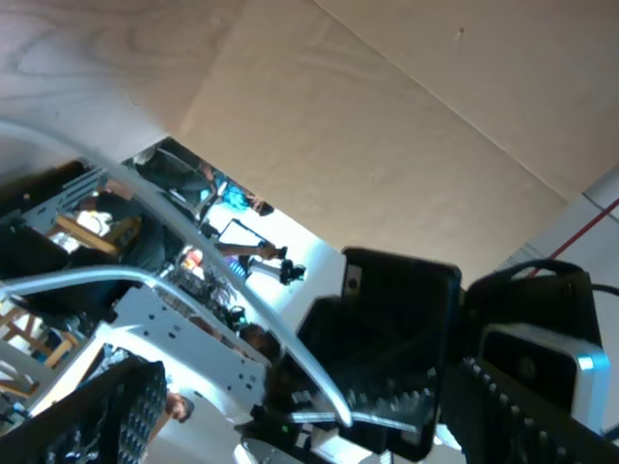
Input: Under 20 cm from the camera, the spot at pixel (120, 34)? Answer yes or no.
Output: No.
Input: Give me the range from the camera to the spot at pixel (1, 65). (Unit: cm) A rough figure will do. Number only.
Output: 33
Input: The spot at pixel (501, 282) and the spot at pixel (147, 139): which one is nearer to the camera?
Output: spot at pixel (501, 282)
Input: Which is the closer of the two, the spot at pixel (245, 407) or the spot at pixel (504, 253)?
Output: spot at pixel (245, 407)
